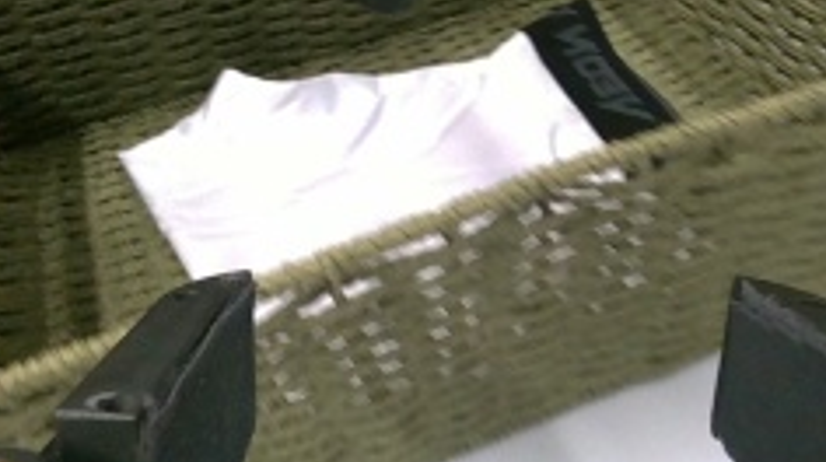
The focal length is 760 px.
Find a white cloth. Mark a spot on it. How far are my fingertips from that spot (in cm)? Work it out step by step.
Where the fingertips would meet: at (472, 310), depth ≈ 11.2 cm
White cloth: at (306, 159), depth ≈ 36.2 cm
Forward = object depth - fingertip depth = 36.2 - 11.2 = 25.0 cm
Right of the fingertips ≈ -5.9 cm
Down from the fingertips ≈ -5.7 cm
Total distance = √(forward² + right² + down²) = √(25.0² + (-5.9)² + (-5.7)²) = 26.3 cm
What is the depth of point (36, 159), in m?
0.388
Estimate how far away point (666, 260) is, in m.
0.228
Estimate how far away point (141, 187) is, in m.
0.357
